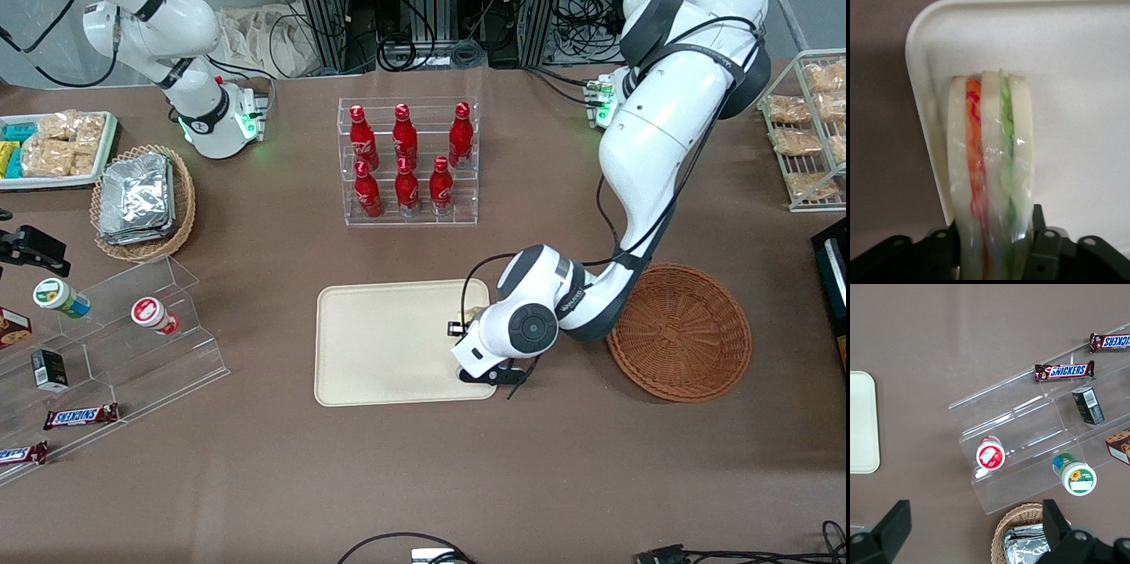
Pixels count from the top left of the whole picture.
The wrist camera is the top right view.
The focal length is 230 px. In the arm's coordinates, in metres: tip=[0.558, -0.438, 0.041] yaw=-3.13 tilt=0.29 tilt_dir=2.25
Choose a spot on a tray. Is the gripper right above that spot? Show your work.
Tray: at (1112, 116)
Spot straight below the gripper: (997, 187)
Gap right in the picture ≈ 0.098 m
Gap up in the picture ≈ 0.057 m
Picture right, in the arm's axes = (cos(yaw), sin(yaw)) = (cos(-3.13), sin(-3.13)) = (-1.000, -0.012)
Picture up, in the arm's axes = (-sin(yaw), cos(yaw)) = (0.012, -1.000)
Move = gap right * picture right + gap up * picture up = 0.098 * (-1.000, -0.012) + 0.057 * (0.012, -1.000) = (-0.097, -0.058) m
New position = tip + move = (0.558, -0.438) + (-0.097, -0.058) = (0.461, -0.496) m
Distance to move = sqrt((-0.097)^2 + (-0.058)^2) = 0.113 m
Lined up (within 0.02 m)? 0.113 >= 0.02, so no
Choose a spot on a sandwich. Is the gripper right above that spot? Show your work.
Sandwich: at (990, 163)
Spot straight below the gripper: (997, 187)
Gap right in the picture ≈ -0.008 m
Gap up in the picture ≈ 0.058 m
Picture right, in the arm's axes = (cos(yaw), sin(yaw)) = (cos(-3.13), sin(-3.13)) = (-1.000, -0.012)
Picture up, in the arm's axes = (-sin(yaw), cos(yaw)) = (0.012, -1.000)
Move = gap right * picture right + gap up * picture up = -0.008 * (-1.000, -0.012) + 0.058 * (0.012, -1.000) = (0.009, -0.058) m
New position = tip + move = (0.558, -0.438) + (0.009, -0.058) = (0.567, -0.496) m
Distance to move = sqrt(0.009^2 + (-0.058)^2) = 0.059 m
Lined up (within 0.02 m)? 0.059 >= 0.02, so no
